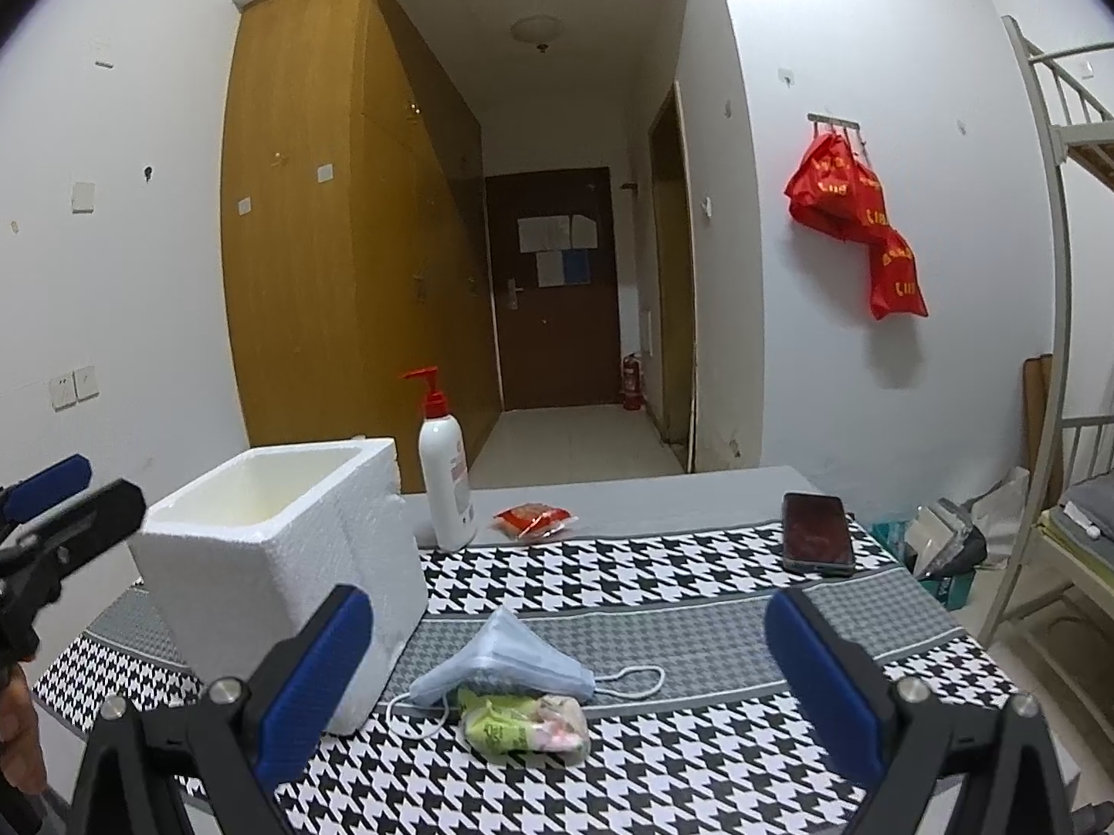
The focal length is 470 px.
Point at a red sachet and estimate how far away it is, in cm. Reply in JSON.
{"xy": [536, 520], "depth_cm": 51.2}
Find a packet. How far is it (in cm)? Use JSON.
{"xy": [529, 727], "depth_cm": 24.4}
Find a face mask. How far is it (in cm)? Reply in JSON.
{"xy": [502, 661], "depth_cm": 26.1}
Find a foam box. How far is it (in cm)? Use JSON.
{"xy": [274, 545], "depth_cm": 21.0}
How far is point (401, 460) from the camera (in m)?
1.746
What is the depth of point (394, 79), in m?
1.456
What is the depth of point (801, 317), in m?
1.270
